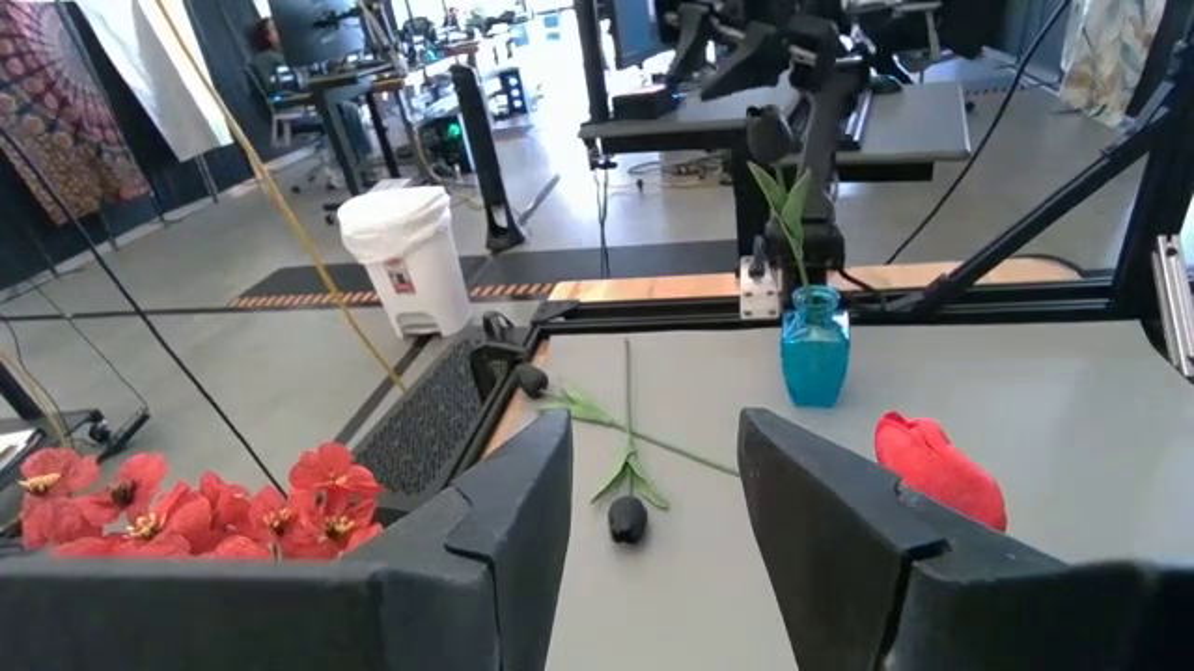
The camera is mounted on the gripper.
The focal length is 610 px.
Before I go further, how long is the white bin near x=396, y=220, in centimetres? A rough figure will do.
Roughly 61 cm.
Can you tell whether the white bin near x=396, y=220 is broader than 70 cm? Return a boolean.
False
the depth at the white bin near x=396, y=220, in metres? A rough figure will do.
Roughly 2.32 m.
